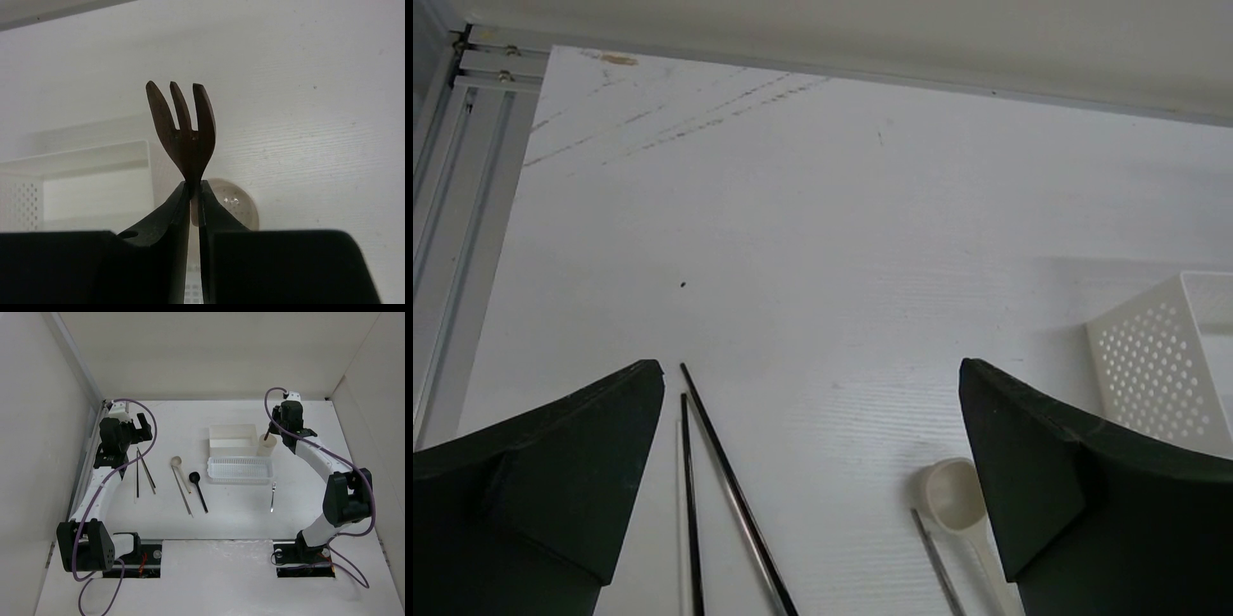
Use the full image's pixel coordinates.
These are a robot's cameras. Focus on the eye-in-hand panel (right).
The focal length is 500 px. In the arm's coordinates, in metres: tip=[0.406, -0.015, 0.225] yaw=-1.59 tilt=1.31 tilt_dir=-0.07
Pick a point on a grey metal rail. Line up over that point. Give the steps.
Grey metal rail: pixel (463, 244)
Where the gripper would land: (767, 463)
Offset right in the image ≈ -0.235 m
Offset up in the image ≈ 0.158 m
Image right, in the arm's axes = (cos(yaw), sin(yaw)) = (cos(-1.59), sin(-1.59)) = (-0.019, -1.000)
Image up, in the arm's axes = (-sin(yaw), cos(yaw)) = (1.000, -0.019)
Move = offset right * image right + offset up * image up = -0.235 * (-0.019, -1.000) + 0.158 * (1.000, -0.019) = (0.162, 0.232) m
Target = tip + move = (0.406, -0.015) + (0.162, 0.232) = (0.568, 0.217) m
Distance to move = sqrt(0.162^2 + 0.232^2) = 0.283 m
Already lined up (within 0.02 m)? 0.283 >= 0.02, so no
